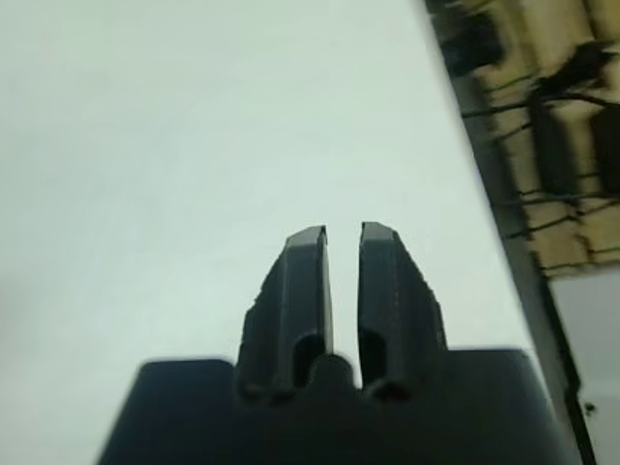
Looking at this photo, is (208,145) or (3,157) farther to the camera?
(208,145)

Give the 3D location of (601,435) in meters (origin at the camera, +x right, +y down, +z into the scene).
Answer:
(1.587, 1.107, 2.274)

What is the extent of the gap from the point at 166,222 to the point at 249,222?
0.053m

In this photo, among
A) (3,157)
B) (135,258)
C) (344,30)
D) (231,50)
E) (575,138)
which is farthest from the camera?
(575,138)

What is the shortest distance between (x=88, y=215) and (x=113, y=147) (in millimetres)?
38

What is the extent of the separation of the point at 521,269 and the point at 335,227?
244.5cm

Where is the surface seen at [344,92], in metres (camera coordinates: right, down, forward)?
(0.029, -0.116, 0.377)

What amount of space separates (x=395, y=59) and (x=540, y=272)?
2354 mm

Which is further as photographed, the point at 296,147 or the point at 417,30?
the point at 417,30

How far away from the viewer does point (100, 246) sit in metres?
0.216

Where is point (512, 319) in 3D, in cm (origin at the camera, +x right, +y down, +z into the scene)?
(23.8, 10.2, 50.8)

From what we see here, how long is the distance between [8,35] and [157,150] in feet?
0.253

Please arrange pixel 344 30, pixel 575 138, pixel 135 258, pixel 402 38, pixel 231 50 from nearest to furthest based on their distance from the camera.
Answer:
pixel 135 258, pixel 231 50, pixel 344 30, pixel 402 38, pixel 575 138

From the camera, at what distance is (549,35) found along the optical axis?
6.766 ft

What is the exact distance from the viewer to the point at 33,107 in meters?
0.212

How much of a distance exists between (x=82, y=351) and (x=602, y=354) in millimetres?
2721

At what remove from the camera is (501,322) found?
1.593ft

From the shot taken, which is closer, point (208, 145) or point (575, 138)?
point (208, 145)

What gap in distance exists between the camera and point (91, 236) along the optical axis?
0.702 ft

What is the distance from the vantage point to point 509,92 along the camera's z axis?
2247 millimetres

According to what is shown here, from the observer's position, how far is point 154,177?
0.243 meters

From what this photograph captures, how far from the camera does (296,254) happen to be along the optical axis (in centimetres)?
9.7

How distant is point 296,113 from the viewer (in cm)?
32.9
